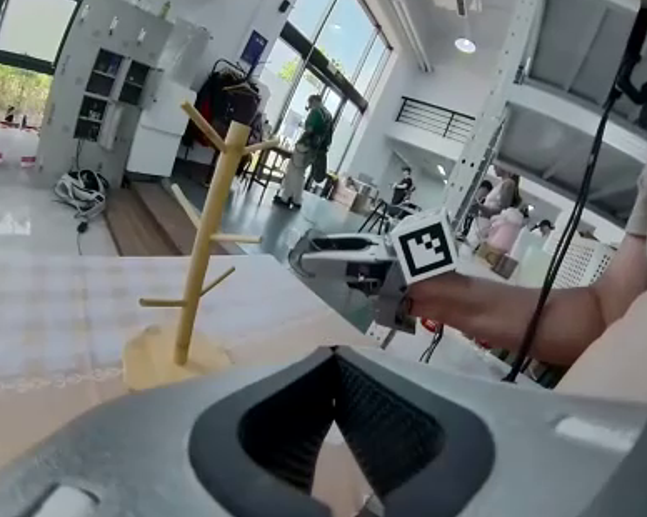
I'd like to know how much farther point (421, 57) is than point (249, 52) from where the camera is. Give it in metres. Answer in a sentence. It's 2.17 m farther away.
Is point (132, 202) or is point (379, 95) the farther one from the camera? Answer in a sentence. It would be point (379, 95).
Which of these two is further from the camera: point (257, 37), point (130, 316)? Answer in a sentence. Point (257, 37) is more distant.
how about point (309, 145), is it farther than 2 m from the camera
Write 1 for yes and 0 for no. 1
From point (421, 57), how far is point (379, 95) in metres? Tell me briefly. Roughly 1.67 m in a straight line.
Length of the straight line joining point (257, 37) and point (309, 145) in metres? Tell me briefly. Best guess: 1.74 m.
